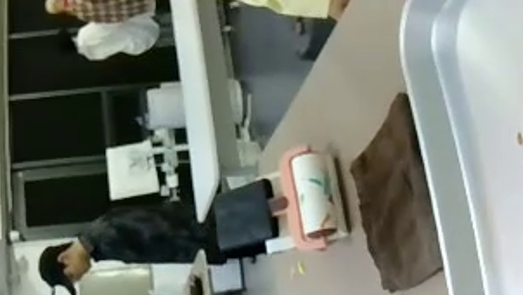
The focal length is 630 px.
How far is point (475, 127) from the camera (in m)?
0.457
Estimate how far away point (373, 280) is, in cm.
70.8
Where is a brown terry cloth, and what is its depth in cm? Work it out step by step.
Pixel: (393, 202)
Opposite edges: (378, 130), (411, 285)
Span in pixels = sqrt((411 - 378)^2 + (285 - 130)^2) = 158 px
Actual span: about 16.0 cm
Distance from the camera = focal length * actual span / span in pixels = 630 * 16.0 / 158 = 63.8 cm
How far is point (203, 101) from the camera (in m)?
2.142
